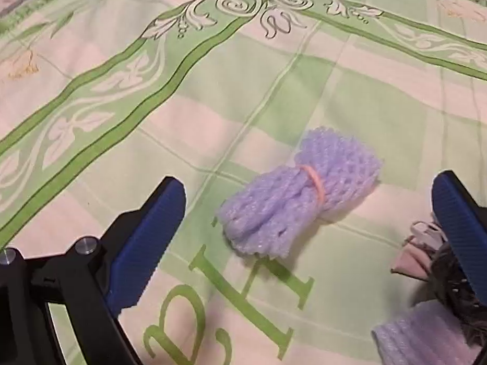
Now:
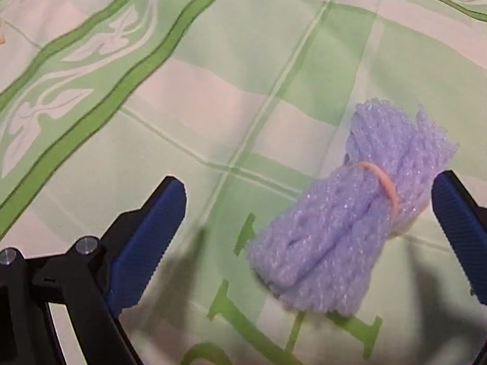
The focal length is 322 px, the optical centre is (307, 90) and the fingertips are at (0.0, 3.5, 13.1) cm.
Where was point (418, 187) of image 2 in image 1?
[343, 185]
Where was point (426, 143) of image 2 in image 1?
[354, 156]
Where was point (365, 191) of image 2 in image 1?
[298, 181]
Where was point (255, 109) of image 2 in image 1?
[234, 133]
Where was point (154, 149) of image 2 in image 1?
[160, 157]
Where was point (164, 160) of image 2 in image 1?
[167, 165]
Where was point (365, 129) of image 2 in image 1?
[309, 146]
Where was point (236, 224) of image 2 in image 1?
[214, 207]
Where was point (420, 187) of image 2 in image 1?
[344, 186]
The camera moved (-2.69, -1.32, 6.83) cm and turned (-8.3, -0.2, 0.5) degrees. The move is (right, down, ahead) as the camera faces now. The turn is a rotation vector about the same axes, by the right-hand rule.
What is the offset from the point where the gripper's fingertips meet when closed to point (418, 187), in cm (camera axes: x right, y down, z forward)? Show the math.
Same point in image 1: (343, 185)
Lens distortion: too large to triangulate
Depth by eye ≈ 13.6 cm
Right of the camera ≈ 5.1 cm
Down from the camera ≈ 4.5 cm
From the fingertips = (right, down, depth) − fingertips = (5.1, 4.5, 13.6) − (0.0, 3.5, 13.1) = (5.1, 1.0, 0.5) cm
Would the fingertips close on that exact spot? no
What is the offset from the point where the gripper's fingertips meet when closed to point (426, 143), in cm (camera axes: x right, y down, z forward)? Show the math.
Same point in image 1: (354, 156)
Lens distortion: too large to triangulate
Depth by eye ≈ 15.2 cm
Right of the camera ≈ 6.0 cm
Down from the camera ≈ 2.7 cm
From the fingertips = (right, down, depth) − fingertips = (6.0, 2.7, 15.2) − (0.0, 3.5, 13.1) = (6.0, -0.8, 2.1) cm
Would the fingertips close on that exact spot? no
